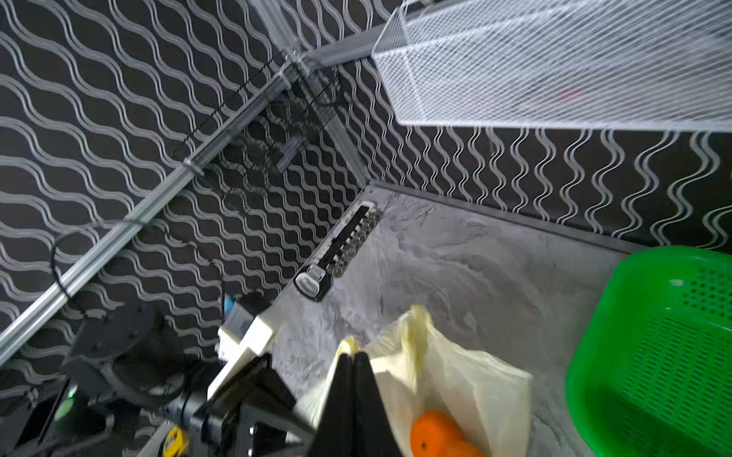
How far apart are the surface at [111, 86] and the surface at [374, 352] in real space, point to point? Tell me briefly.
Around 24.2 in.
How far is the surface at [374, 352] from where the picture was taken? Answer in a sentence.
It's roughly 8.9 in from the lens.
Is it the case that the surface at [111, 86] lies farther from the camera than the surface at [606, 82]? Reply YES or NO.
YES.
